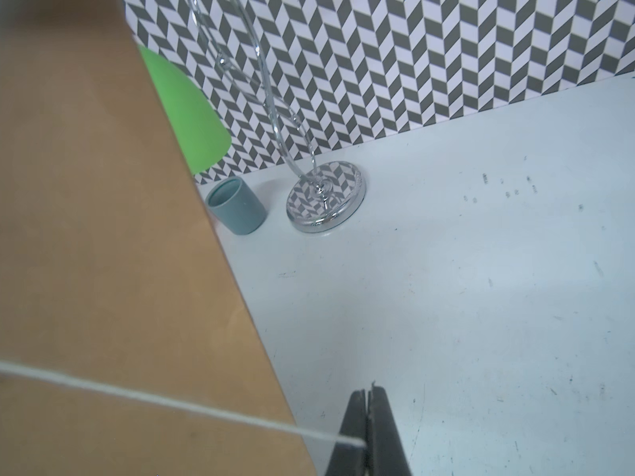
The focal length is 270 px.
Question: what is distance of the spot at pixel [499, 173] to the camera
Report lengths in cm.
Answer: 34.4 centimeters

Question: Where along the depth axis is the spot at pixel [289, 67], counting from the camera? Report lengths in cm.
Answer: 48.3 centimeters

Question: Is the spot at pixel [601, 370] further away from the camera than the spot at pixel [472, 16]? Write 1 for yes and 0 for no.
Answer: 0

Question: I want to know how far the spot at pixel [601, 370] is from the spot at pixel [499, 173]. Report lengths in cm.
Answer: 24.0 centimeters

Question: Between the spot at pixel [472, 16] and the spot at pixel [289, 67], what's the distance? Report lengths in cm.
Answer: 28.9 centimeters

